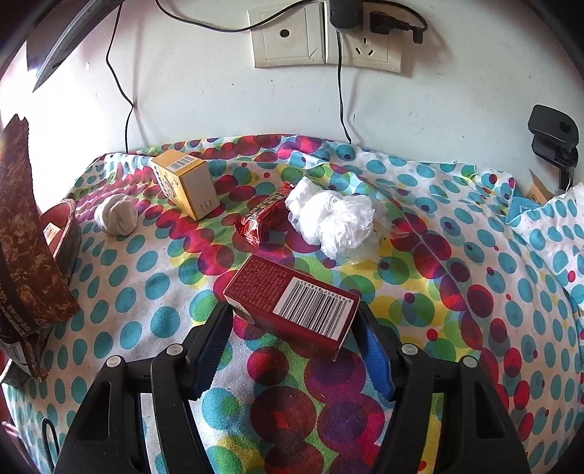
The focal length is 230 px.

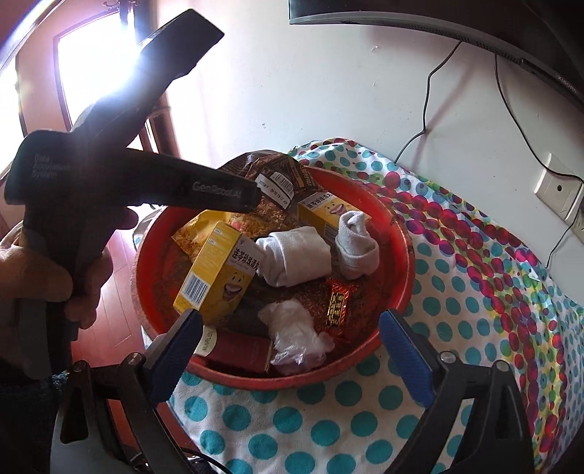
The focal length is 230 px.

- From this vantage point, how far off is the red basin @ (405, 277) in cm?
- 19.9 centimeters
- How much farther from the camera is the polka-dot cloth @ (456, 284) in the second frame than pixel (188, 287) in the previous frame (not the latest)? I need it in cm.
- 8.1 centimeters
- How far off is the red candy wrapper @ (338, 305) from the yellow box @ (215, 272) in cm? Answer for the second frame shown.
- 11.4 centimeters
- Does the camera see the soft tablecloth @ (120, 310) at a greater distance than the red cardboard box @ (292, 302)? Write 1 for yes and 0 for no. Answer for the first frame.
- 1
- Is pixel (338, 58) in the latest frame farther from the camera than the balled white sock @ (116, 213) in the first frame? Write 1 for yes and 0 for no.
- 1
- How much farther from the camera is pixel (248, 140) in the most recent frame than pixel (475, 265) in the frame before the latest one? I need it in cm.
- 63.7 centimeters
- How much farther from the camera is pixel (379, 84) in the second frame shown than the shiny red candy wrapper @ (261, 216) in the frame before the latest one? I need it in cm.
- 16.7 centimeters
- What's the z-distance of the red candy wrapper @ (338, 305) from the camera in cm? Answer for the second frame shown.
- 20.2 centimeters
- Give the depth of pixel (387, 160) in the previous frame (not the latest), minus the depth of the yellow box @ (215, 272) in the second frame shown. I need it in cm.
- 7.4 centimeters
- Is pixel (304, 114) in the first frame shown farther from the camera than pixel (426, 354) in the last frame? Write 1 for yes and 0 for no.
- 1
